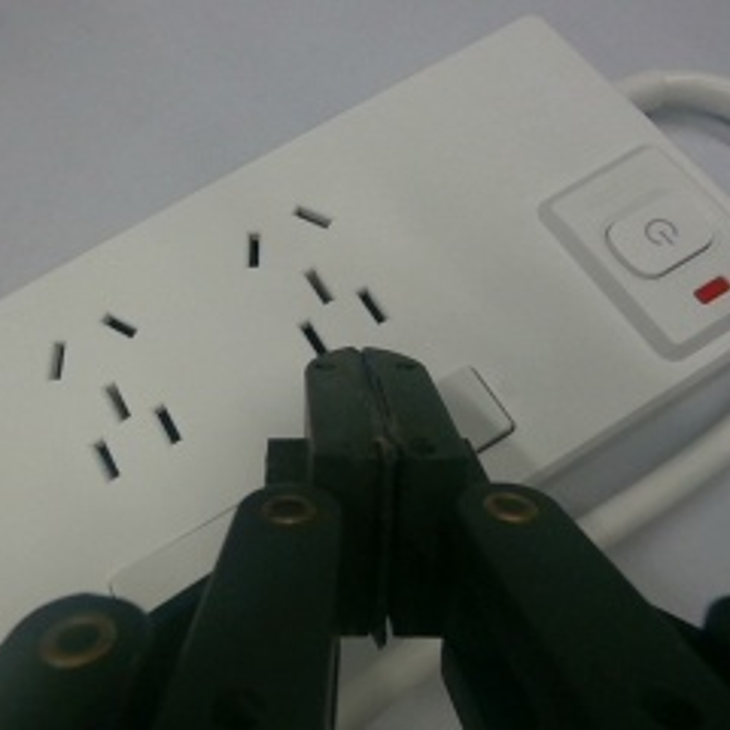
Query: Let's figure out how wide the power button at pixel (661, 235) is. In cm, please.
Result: 1.3 cm
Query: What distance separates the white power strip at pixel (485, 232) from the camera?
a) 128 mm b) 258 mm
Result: a
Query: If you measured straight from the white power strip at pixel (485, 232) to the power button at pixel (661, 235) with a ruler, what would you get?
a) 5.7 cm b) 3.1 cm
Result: b
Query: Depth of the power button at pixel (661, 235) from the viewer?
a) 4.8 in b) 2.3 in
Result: a
